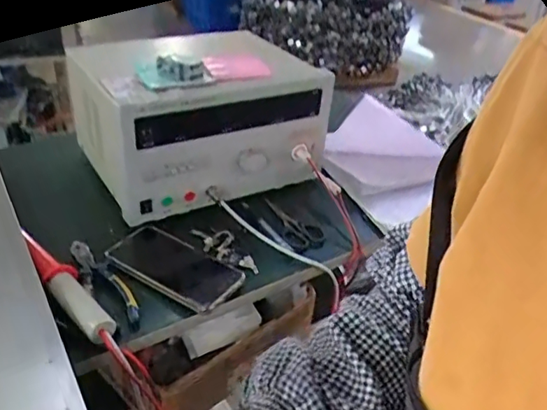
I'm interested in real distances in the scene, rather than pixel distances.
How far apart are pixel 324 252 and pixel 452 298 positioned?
0.48 meters

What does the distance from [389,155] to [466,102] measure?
1.90 m

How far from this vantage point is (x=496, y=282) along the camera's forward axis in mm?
234

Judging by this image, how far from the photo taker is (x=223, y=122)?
28.54 inches

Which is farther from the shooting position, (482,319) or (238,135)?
(238,135)

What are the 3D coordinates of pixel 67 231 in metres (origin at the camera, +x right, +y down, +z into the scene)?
(-0.438, 0.056, 1.156)

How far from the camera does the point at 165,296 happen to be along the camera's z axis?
0.65m

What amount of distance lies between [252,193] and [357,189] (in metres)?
0.16

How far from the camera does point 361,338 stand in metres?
0.36

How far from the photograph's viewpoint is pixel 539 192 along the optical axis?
8.92 inches

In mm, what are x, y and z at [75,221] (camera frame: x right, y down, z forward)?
(-414, 34, 1138)

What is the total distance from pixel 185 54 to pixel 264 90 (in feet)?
0.43

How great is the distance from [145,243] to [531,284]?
57.9 cm

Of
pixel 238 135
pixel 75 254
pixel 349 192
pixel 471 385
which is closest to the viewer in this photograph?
pixel 471 385

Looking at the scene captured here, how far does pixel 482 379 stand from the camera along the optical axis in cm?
22.4

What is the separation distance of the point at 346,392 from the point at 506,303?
14.0cm

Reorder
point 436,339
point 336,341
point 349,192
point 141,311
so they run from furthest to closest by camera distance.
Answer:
point 349,192 → point 141,311 → point 336,341 → point 436,339

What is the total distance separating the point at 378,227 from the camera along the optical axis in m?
0.78

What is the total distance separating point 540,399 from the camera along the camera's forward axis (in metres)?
0.21

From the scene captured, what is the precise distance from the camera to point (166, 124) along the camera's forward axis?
2.213ft

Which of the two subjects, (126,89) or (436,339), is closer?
(436,339)

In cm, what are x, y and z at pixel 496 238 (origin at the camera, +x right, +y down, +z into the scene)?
(9.8, 1.5, 23.8)

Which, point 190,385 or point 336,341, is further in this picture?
point 190,385
